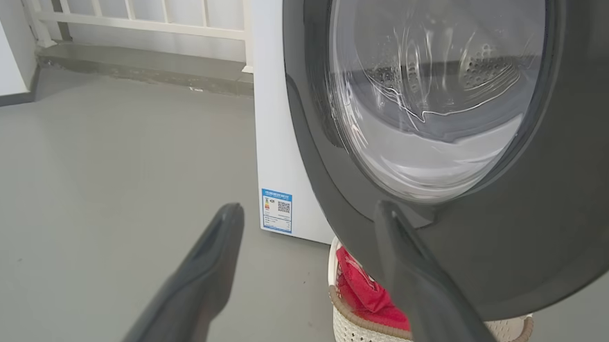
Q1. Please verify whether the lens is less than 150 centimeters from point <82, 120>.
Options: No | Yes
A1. Yes

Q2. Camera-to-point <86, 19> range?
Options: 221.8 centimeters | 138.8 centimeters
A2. 138.8 centimeters

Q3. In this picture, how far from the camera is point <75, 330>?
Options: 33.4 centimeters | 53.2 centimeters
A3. 53.2 centimeters

